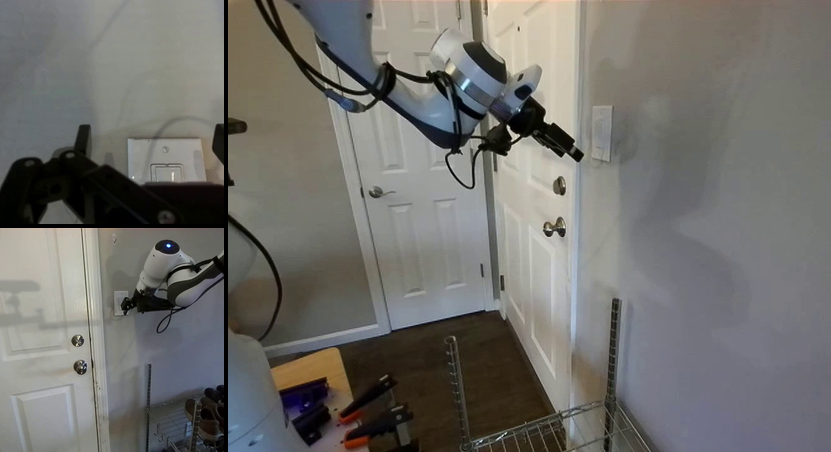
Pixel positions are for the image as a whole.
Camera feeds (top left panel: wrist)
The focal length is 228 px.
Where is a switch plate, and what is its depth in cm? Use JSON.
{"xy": [165, 157], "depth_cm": 24.3}
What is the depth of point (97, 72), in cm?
28.1
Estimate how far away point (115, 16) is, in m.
0.30
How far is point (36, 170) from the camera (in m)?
0.10
